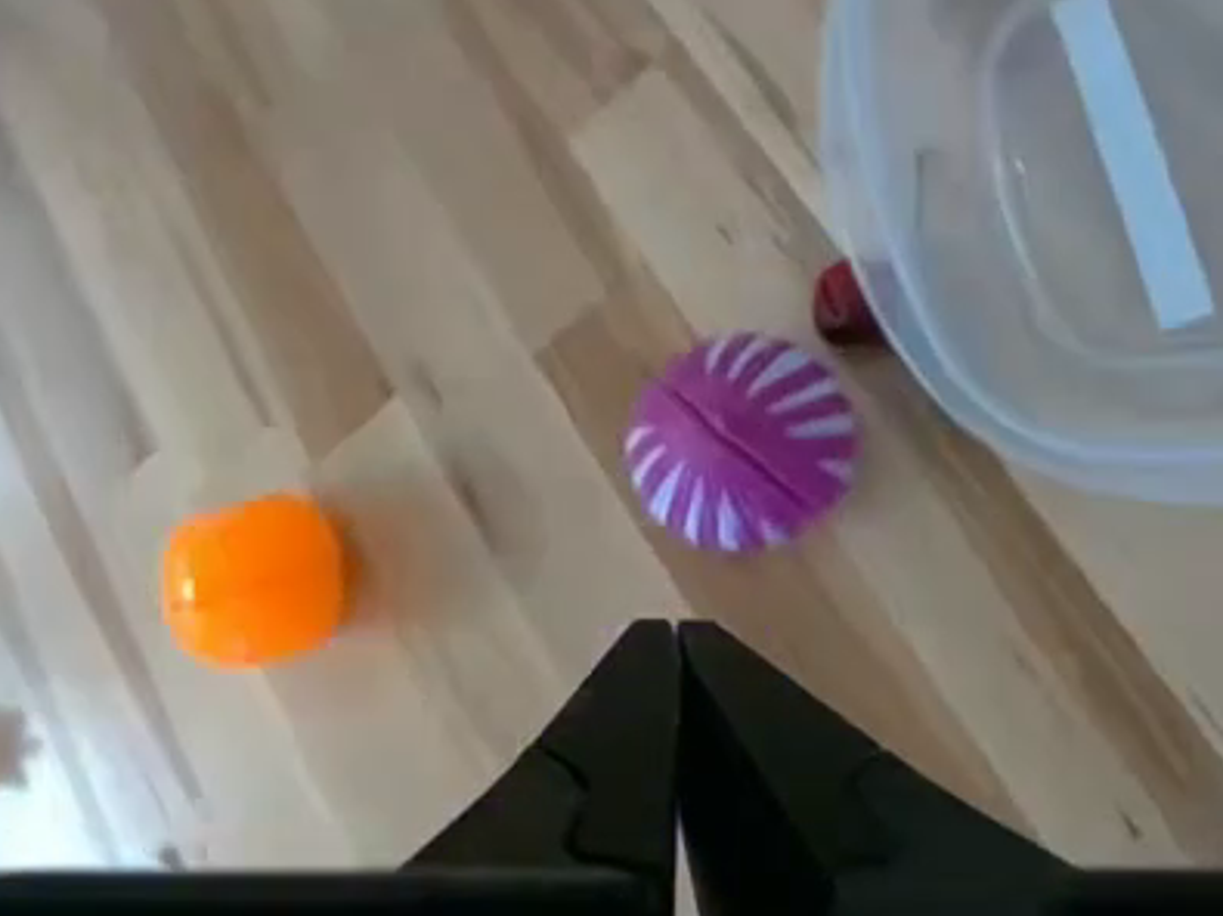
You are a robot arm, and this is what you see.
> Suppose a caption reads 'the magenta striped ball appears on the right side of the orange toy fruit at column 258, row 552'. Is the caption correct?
Yes.
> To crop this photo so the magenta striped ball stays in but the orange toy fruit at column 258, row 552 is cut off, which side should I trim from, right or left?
Left.
